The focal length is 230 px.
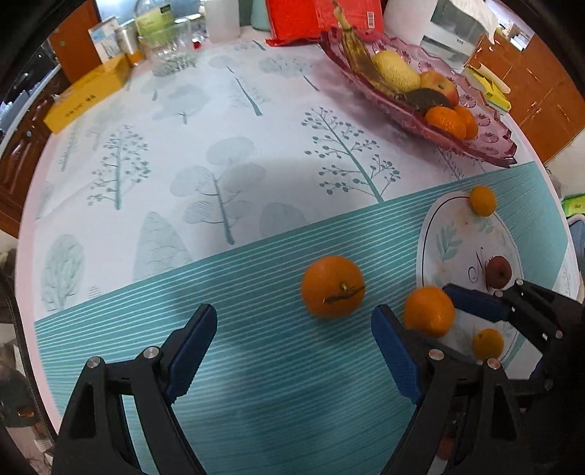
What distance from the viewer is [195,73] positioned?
0.761 feet

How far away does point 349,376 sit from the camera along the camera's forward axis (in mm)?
139

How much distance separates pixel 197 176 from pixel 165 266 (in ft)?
0.27

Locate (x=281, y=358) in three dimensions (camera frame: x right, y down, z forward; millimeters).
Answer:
(-7, 75, 140)

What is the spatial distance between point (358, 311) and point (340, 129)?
175mm

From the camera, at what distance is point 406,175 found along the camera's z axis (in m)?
0.20

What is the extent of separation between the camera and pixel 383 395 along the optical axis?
0.441ft

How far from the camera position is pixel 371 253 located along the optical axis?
0.17m

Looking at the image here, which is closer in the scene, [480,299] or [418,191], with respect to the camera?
[480,299]

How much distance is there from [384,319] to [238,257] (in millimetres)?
106

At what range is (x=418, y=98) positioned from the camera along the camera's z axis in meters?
0.17

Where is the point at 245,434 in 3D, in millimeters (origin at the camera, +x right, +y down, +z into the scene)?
(-33, 136, 120)

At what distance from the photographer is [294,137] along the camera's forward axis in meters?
0.20

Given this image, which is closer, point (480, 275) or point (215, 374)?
point (215, 374)

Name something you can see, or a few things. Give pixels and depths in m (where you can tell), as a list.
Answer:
- stemmed orange (333, 285): 0.124 m
- pink fruit dish (472, 144)

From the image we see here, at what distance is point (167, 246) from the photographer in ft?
0.52

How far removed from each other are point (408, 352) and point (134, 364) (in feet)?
0.35
